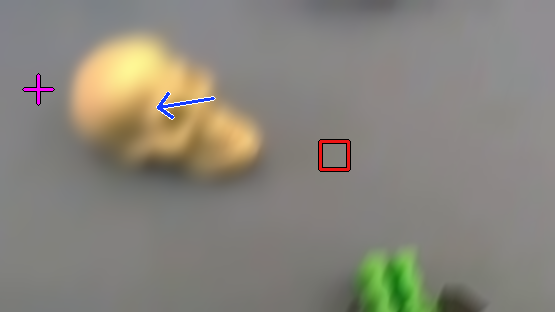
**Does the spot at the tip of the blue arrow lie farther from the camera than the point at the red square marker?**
No

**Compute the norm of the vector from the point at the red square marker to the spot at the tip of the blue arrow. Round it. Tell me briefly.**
Just about 4 cm.

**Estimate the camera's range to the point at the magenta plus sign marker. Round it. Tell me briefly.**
Maybe 12 cm.

